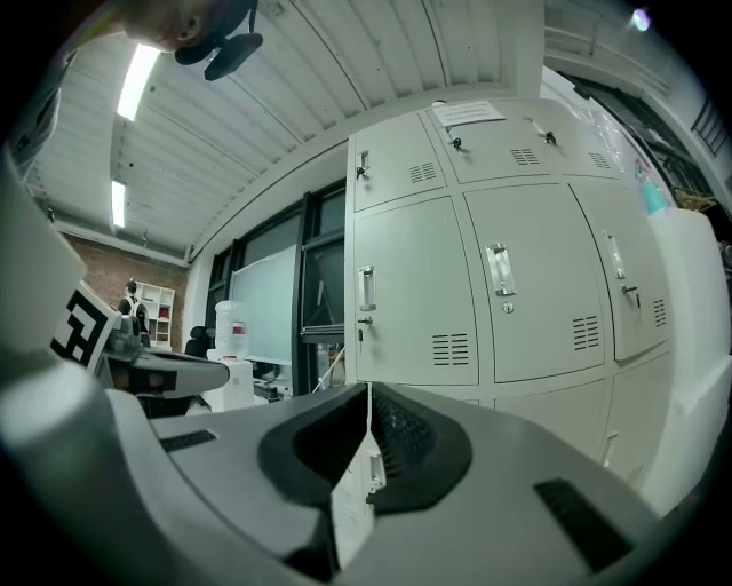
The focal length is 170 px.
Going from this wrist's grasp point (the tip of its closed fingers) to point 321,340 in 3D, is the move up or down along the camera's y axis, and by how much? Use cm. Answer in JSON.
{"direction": "down", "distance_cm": 29.7}

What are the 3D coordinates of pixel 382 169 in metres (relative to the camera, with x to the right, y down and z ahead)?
(0.042, -0.385, 0.457)

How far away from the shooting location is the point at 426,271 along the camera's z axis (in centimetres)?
35.4

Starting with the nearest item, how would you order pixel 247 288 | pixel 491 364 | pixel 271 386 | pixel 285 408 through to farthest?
pixel 285 408
pixel 491 364
pixel 271 386
pixel 247 288

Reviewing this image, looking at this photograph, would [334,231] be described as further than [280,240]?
No

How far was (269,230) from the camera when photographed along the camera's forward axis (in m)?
2.19

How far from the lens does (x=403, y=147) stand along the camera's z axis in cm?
44.3

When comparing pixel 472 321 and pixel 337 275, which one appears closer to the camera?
pixel 472 321

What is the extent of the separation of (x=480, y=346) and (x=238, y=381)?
1578mm

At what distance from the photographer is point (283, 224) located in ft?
6.73

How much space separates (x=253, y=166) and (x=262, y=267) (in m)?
1.25

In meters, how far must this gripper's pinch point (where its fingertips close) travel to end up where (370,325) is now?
0.28

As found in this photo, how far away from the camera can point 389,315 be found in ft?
1.22

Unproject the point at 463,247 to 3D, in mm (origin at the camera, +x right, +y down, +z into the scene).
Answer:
(199, -102, 329)

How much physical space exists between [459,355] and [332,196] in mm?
2006

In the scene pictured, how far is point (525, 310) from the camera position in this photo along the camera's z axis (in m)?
0.26

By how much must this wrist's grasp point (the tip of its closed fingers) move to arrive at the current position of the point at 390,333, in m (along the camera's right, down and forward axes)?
(0.053, 0.026, 0.255)

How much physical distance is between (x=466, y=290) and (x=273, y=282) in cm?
197.6

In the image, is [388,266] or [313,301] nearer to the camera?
[388,266]

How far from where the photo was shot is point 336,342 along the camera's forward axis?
1.25m

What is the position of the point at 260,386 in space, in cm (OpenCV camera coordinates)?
(-100.6, 83.2, 134.2)

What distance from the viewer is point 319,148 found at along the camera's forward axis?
133.2 cm

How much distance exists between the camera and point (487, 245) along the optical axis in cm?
30.7

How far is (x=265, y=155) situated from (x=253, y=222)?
101.8 centimetres

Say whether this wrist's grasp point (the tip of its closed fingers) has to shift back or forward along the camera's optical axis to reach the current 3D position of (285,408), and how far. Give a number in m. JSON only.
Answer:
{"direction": "back", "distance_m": 0.046}

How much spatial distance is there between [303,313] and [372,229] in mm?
1229

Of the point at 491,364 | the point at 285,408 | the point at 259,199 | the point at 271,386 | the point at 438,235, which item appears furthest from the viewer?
the point at 259,199
